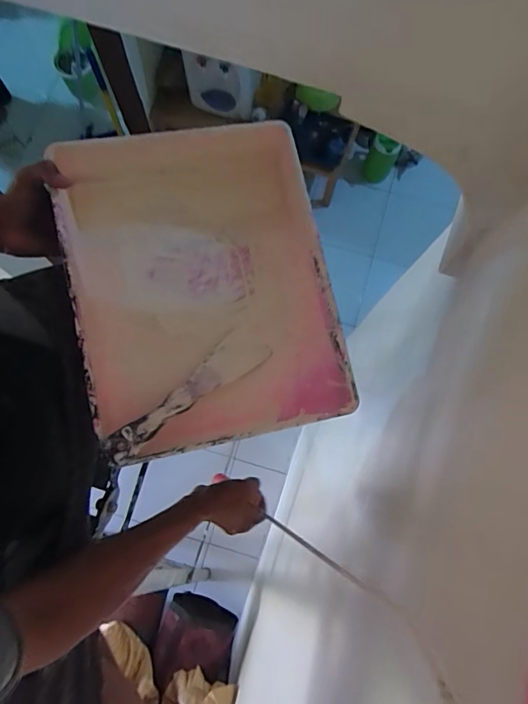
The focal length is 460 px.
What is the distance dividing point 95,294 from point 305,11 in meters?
0.328

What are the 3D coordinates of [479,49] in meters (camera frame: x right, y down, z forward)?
(0.155, -0.218, 0.328)

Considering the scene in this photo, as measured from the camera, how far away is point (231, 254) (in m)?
0.555

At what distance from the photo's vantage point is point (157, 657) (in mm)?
1444

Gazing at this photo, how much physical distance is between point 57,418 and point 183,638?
133.7cm

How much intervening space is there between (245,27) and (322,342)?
1.038ft

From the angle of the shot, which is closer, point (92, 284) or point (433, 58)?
point (433, 58)

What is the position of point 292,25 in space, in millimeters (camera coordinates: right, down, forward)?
(21, -246, 344)

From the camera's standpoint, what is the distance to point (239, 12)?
0.345 meters

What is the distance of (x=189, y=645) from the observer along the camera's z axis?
57.82 inches

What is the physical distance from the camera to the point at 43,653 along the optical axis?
35.2 centimetres

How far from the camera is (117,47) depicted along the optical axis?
6.355ft

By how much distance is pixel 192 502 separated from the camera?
57.9 cm

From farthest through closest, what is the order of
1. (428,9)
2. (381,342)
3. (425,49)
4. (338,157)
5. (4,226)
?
(338,157), (381,342), (4,226), (425,49), (428,9)

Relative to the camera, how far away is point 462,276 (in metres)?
0.597

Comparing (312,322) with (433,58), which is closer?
(433,58)

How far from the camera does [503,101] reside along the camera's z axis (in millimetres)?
365

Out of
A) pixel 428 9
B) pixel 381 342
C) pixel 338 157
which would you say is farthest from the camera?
pixel 338 157

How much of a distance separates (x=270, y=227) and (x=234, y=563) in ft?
6.313

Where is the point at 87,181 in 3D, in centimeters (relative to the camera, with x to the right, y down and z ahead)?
(-20.8, -20.1, 53.7)

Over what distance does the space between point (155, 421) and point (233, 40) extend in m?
0.343

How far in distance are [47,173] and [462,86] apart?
39.9 cm

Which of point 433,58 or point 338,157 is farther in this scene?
point 338,157
